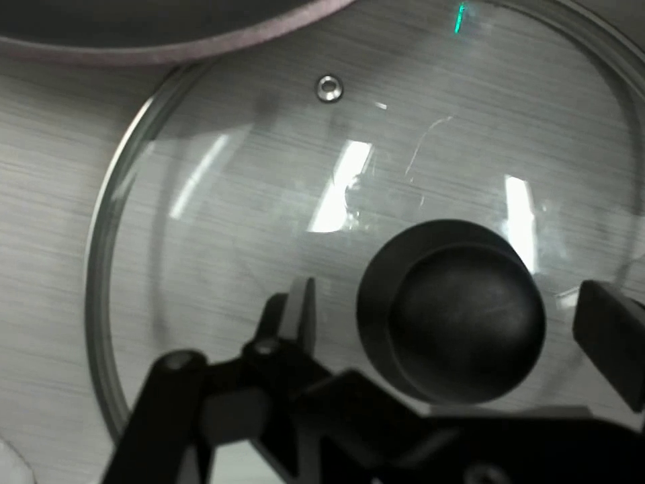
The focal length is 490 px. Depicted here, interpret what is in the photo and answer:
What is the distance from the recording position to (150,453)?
0.09 m

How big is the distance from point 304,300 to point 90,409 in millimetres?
181

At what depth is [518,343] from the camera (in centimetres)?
13.1

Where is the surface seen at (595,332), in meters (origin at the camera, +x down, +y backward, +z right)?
(0.027, -0.145, 0.083)

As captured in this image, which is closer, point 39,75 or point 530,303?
point 530,303

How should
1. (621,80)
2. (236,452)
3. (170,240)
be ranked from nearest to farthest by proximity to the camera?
(621,80)
(170,240)
(236,452)

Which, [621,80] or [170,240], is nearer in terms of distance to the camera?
[621,80]

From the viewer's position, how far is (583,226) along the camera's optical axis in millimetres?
212

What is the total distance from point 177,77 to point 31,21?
51mm

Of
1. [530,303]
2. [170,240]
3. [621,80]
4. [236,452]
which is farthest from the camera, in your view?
[236,452]

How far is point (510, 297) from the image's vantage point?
0.430 ft

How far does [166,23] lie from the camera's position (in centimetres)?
17.3

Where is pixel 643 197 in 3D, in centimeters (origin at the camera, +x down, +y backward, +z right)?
(-1.9, -20.6, 13.9)

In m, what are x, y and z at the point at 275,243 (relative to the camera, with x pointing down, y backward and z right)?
(0.001, -0.224, -0.021)

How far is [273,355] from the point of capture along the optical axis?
0.374 ft

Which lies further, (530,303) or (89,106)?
(89,106)

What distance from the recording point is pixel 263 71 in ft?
0.66

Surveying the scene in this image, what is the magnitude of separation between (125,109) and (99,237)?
0.06 metres

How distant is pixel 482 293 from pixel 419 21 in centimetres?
11.6

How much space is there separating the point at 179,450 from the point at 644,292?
0.720 feet

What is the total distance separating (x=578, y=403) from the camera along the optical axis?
24.2 cm

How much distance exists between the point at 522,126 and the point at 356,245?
0.09 m

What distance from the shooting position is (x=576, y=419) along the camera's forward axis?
0.09 meters
